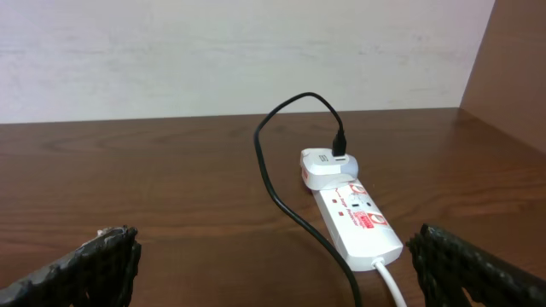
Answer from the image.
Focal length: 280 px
100 cm — is point (372, 51) closer than that to the camera? -> yes
Point (184, 212) or point (413, 35): which one is nearer the camera? -> point (184, 212)
In this photo, does point (277, 43) lie less than 30 cm from the point the shot was taken from? -> no
What depth would a depth sensor at the camera report for point (514, 76)? A rough figure will do. -> 53 cm
Is distance camera to point (502, 87) smaller than 30 cm? -> no
depth of point (312, 37)
A rough figure will do. -> 56 cm
